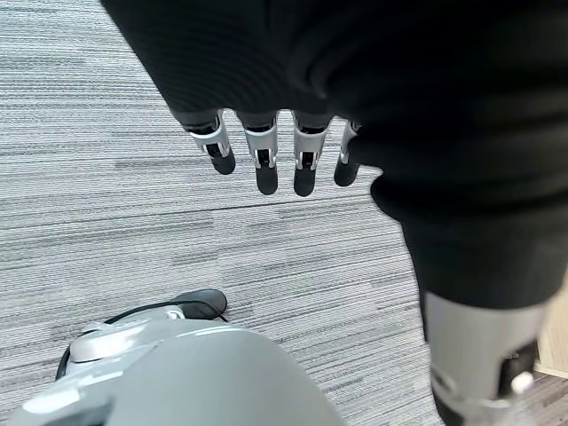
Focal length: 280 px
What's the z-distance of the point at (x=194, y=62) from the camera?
6.9 centimeters.

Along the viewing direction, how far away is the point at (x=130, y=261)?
50.7 centimeters.

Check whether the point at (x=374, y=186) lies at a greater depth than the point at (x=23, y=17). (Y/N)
N.

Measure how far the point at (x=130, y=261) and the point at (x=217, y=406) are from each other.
44.3 centimeters.

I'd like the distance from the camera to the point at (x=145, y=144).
53.0 centimeters.

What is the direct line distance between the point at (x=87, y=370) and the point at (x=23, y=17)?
69.4 centimeters.

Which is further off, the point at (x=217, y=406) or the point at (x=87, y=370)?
The point at (x=87, y=370).

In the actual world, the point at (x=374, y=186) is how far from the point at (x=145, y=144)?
56.9 centimeters.

